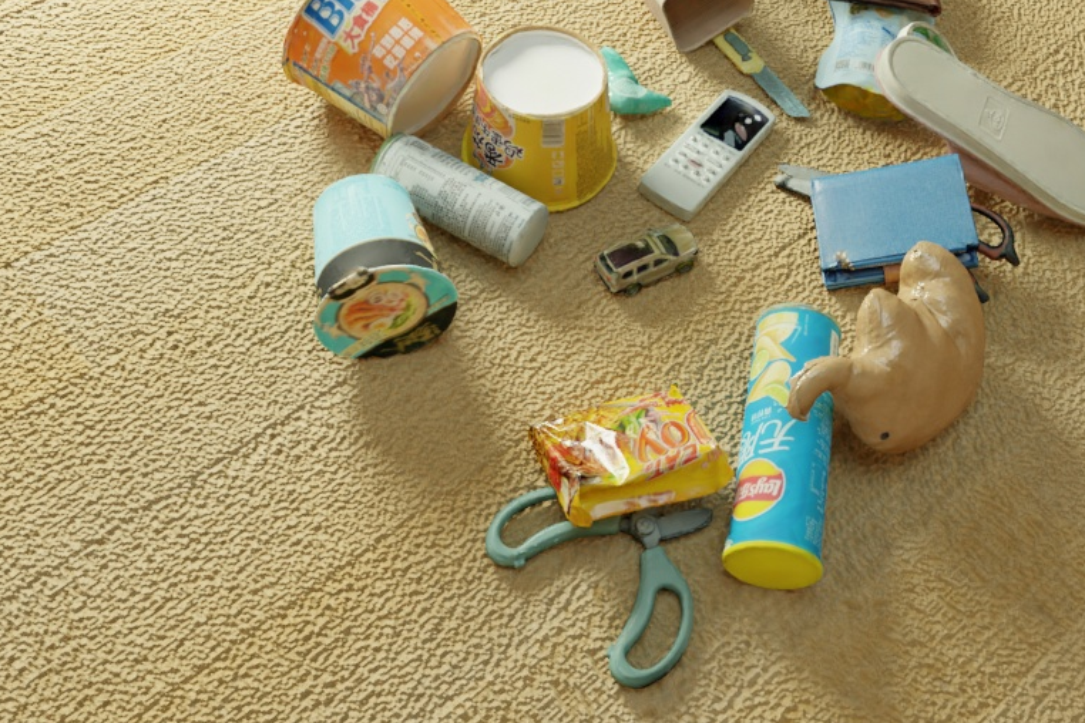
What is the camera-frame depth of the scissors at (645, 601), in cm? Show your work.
Edges: (489, 525), (708, 524)
True size parallel to the image plane ≈ 15.7 cm
Size in pixels = √((708 − 489)² + (525 − 524)²) = 219 px
Focal length ≈ 1310 px
Depth = focal length × true size / size in pixels = 1310 × 15.7 / 219 = 93.9 cm
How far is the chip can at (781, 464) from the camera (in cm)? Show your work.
Edges: (792, 304), (770, 589)
True size parallel to the image plane ≈ 21.6 cm
Size in pixels = √((792 − 770)² + (589 − 304)²) = 286 px
Depth = focal length × true size / size in pixels = 1310 × 21.6 / 286 = 98.9 cm
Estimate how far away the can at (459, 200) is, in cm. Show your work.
Edges: (376, 154), (541, 241)
True size parallel to the image plane ≈ 15.6 cm
Size in pixels = √((541 − 376)² + (241 − 154)²) = 187 px
Depth = focal length × true size / size in pixels = 1310 × 15.6 / 187 = 109.3 cm
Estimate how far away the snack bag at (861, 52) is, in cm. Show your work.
Edges: (882, 5), (863, 118)
True size parallel to the image plane ≈ 11.1 cm
Size in pixels = √((882 − 863)² + (118 − 5)²) = 115 px
Depth = focal length × true size / size in pixels = 1310 × 11.1 / 115 = 126.4 cm
